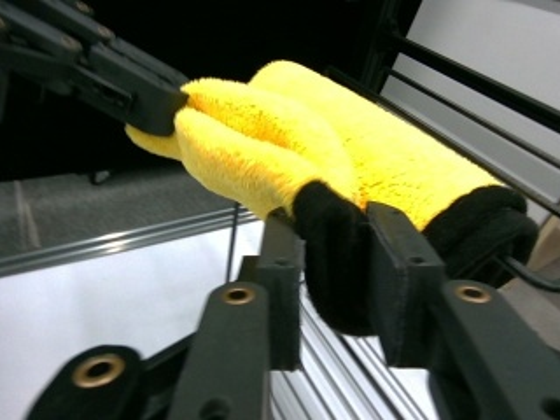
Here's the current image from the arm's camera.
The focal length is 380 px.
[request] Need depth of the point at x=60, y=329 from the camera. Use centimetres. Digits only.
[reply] 36.0
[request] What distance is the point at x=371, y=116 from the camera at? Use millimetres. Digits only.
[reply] 146
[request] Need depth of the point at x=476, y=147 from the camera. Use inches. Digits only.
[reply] 52.5
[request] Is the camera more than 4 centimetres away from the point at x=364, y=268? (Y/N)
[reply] Y
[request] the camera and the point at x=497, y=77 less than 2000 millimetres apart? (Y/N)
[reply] Y
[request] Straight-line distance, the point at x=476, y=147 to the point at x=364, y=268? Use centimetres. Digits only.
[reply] 144.0
